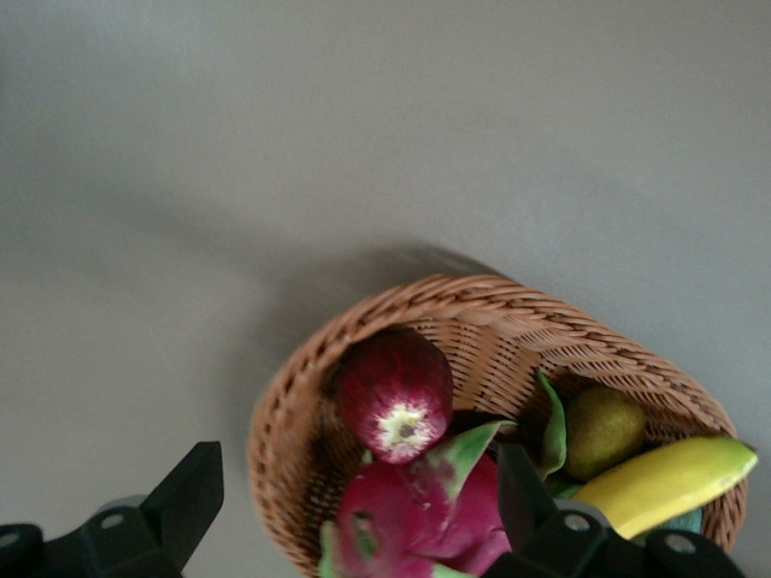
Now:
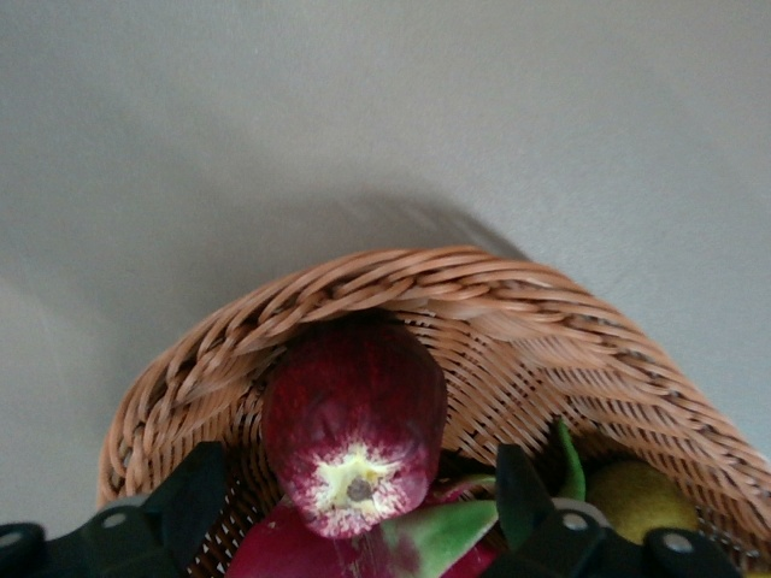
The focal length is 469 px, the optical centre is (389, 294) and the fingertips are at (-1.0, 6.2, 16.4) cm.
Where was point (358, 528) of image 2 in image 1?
[411, 453]
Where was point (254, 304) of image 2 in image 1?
[320, 339]
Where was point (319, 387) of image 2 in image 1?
[369, 377]
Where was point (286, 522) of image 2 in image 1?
[368, 471]
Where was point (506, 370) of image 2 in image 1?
[492, 344]
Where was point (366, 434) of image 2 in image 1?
[402, 396]
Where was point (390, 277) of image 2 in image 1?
[395, 304]
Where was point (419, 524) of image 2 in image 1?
[449, 448]
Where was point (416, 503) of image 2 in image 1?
[441, 432]
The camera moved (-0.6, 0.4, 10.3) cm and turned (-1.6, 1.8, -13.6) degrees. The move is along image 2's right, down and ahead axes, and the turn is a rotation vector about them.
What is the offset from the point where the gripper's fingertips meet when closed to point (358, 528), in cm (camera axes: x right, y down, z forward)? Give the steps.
Match in image 1: (411, 453)
Lens distortion: small
Corrected for the turn = (411, 453) rotated by (1.6, -1.8, 13.6) degrees = (360, 438)
Shift in y = 438 − 528 = -90 px
Pixels from centre = 438 − 294 = 144 px
Depth = (focal length × move down − pixels from centre × move ahead) ÷ shift = (469 × 0.4 − 144 × 10.3) ÷ (-90) = (187.6 − 1483.2) ÷ (-90) = -1295.6 ÷ (-90) = 14.4 cm
Right of the camera = (x − centre x) × depth ÷ focal length = (358 − 389) × 14.4 ÷ 469 = -1.0 cm
Down from the camera = (y − centre y) × depth ÷ focal length = (528 − 294) × 14.4 ÷ 469 = 7.2 cm
From the fingertips = (right, down, depth) − fingertips = (-1.0, 7.2, 14.4) − (-1.0, 6.2, 16.4) = (0.0, 1.0, -2.0) cm
Would the fingertips close on that exact spot? yes
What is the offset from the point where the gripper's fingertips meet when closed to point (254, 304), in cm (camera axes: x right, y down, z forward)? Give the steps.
Match in image 1: (320, 339)
Lens distortion: small
Corrected for the turn = (320, 339) rotated by (1.6, -1.8, 13.6) degrees = (298, 307)
Shift in x = 298 − 254 = 44 px
Pixels from centre = 298 − 389 = -91 px
Depth = (focal length × move right − pixels from centre × move ahead) ÷ shift = (469 × (-0.6) − (-91) × 10.3) ÷ 44 = (-281.4 − (-937.3)) ÷ 44 = 655.9 ÷ 44 = 14.9 cm
Right of the camera = (x − centre x) × depth ÷ focal length = (254 − 389) × 14.9 ÷ 469 = -4.3 cm
Down from the camera = (y − centre y) × depth ÷ focal length = (304 − 294) × 14.9 ÷ 469 = 0.3 cm
From the fingertips = (right, down, depth) − fingertips = (-4.3, 0.3, 14.9) − (-1.0, 6.2, 16.4) = (-3.3, -5.9, -1.5) cm
Would the fingertips close on that exact spot? no
